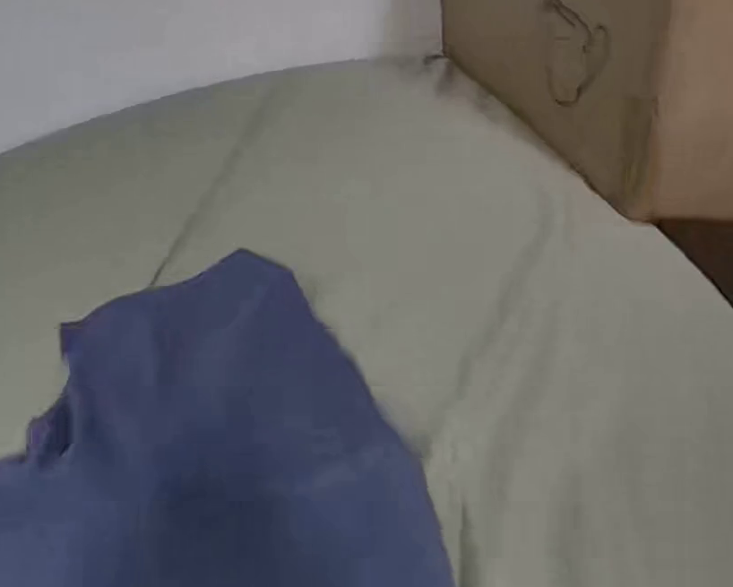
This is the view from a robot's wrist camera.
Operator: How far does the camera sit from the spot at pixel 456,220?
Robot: 40.5 centimeters
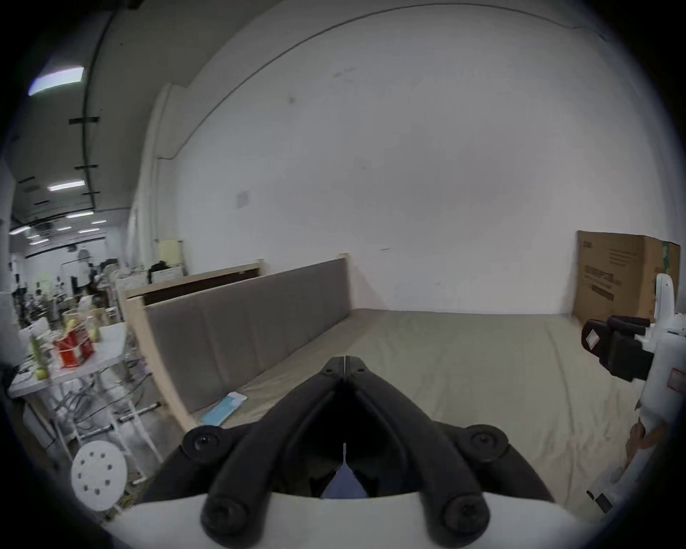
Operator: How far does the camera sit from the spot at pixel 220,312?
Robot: 56.6 centimeters
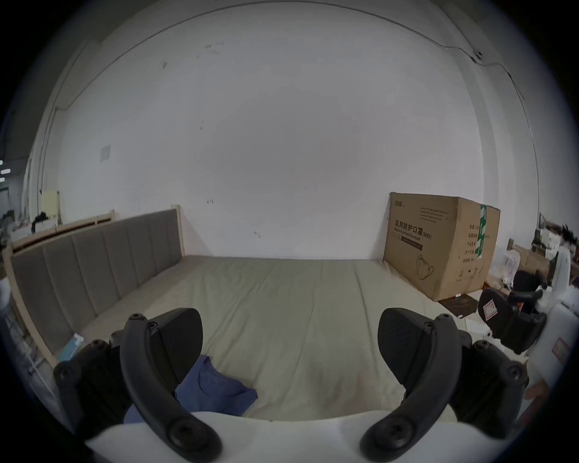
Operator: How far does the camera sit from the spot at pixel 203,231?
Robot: 113.1 centimeters
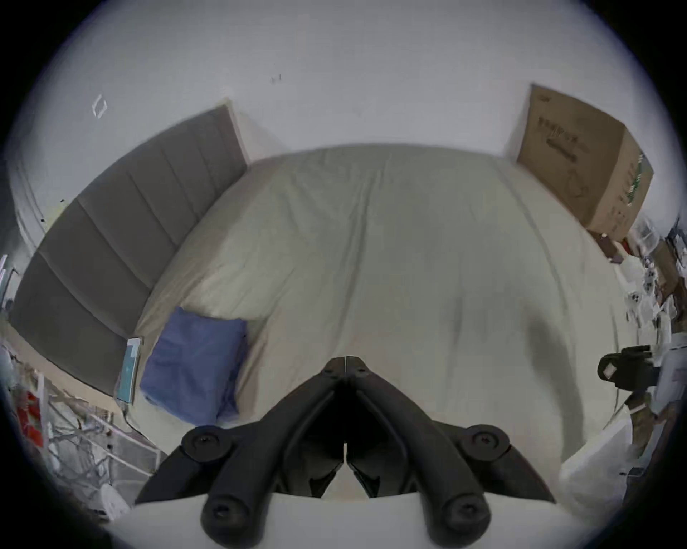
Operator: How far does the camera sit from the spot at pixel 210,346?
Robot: 27.8 centimeters
